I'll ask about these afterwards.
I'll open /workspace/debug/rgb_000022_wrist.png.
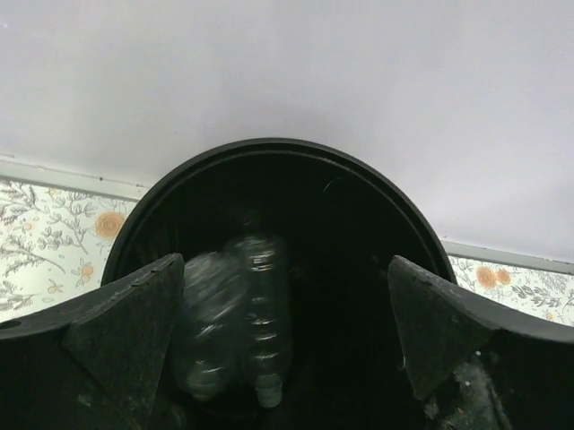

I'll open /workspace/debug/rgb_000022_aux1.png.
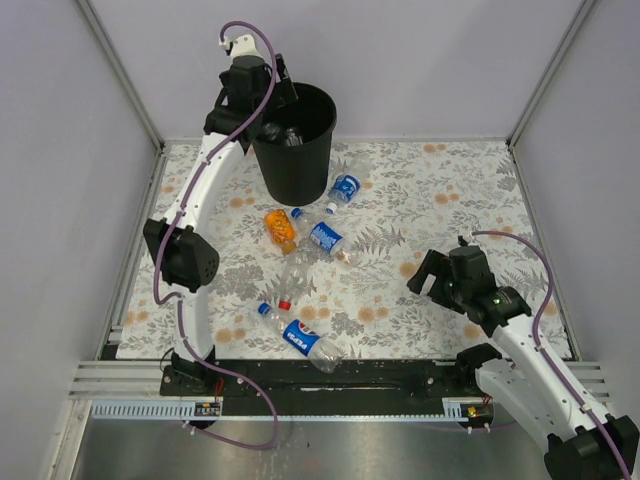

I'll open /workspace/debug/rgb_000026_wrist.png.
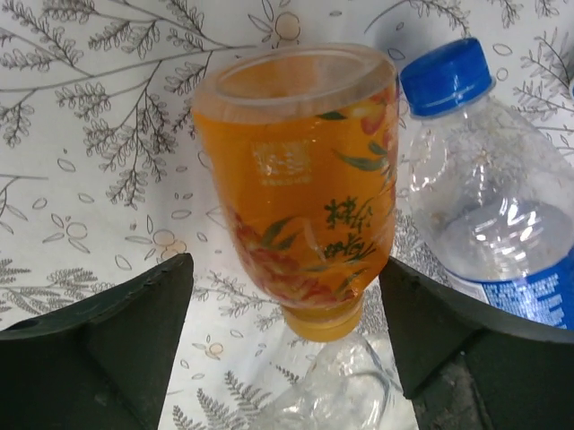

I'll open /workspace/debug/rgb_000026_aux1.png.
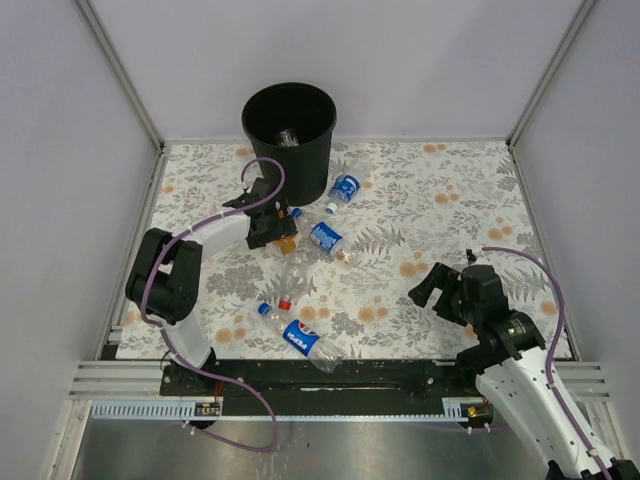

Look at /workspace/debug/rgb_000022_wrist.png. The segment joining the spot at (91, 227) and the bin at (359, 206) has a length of 35.8 centimetres.
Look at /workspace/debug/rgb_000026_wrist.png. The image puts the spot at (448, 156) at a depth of 15.1 centimetres.
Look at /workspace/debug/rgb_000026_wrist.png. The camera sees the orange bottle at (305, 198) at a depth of 9.5 centimetres.
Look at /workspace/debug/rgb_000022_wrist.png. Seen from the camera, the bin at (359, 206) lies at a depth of 30.1 centimetres.
